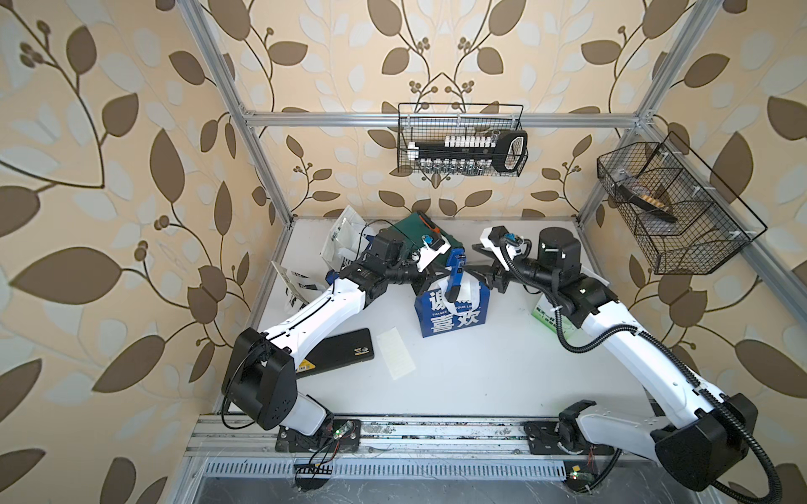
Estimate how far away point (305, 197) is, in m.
1.197
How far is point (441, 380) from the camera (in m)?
0.843
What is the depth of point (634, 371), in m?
0.472
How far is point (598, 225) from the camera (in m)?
1.189
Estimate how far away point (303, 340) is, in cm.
46.4
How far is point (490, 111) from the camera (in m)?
0.923
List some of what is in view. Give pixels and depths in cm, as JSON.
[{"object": "white receipt", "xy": [399, 361], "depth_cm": 88.1}, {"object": "black socket tool set", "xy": [501, 152], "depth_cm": 85.3}, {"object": "dark object in right basket", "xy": [637, 201], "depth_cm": 75.2}]
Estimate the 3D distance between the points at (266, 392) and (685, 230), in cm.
95.0
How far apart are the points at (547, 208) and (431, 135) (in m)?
0.580
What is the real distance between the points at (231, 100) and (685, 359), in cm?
140.5
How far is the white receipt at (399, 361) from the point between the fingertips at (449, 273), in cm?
31.1
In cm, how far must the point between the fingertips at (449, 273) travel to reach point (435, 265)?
5.7
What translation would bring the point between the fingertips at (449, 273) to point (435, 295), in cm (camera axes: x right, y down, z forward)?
-3.3, 6.6, 6.0
